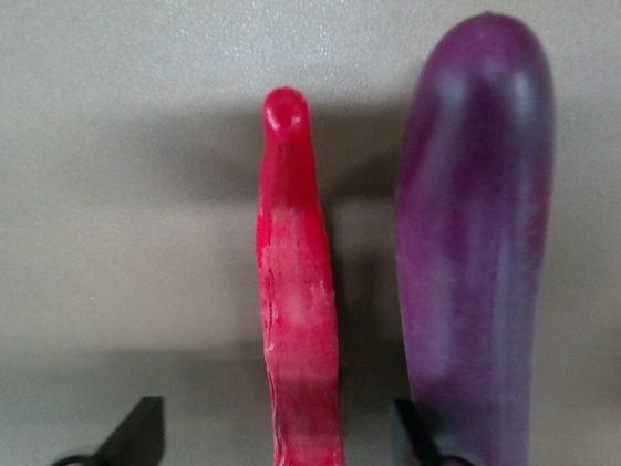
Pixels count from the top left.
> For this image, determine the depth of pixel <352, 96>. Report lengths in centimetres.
13.8
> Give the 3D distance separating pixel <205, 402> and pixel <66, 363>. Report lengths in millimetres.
58
